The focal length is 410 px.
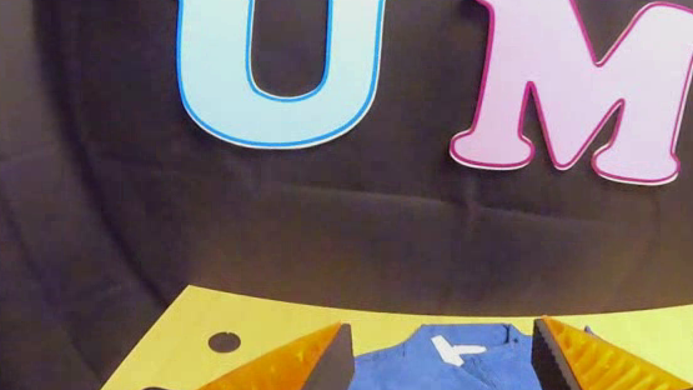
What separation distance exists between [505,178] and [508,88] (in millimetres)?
149

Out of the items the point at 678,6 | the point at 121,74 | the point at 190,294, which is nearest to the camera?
the point at 678,6

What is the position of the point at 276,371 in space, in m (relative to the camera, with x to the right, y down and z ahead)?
(-0.025, 0.063, 0.115)

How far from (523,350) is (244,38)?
0.66 metres

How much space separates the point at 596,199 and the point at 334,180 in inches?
15.91

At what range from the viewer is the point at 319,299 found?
27.75 inches

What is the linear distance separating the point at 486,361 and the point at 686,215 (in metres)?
0.45

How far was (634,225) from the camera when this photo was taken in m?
0.53

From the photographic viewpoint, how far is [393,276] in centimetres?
65.5

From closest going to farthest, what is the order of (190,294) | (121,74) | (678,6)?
(678,6) → (121,74) → (190,294)

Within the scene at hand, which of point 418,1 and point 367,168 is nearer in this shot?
point 418,1

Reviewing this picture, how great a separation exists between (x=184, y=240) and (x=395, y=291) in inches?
15.49

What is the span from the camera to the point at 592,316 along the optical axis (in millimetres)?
575

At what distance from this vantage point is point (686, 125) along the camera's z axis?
17.31 inches

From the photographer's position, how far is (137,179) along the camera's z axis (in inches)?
25.33

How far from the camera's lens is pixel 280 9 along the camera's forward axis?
0.49 metres

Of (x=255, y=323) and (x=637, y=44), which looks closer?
(x=637, y=44)

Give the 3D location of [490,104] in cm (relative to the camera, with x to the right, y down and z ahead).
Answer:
(18.7, -13.8, 49.3)

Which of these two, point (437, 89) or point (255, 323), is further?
point (255, 323)

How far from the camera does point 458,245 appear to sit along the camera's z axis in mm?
605

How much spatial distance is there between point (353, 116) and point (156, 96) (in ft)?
1.07

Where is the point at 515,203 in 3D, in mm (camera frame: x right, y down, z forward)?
(248, 15, 553)

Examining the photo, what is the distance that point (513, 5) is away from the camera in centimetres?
42.6
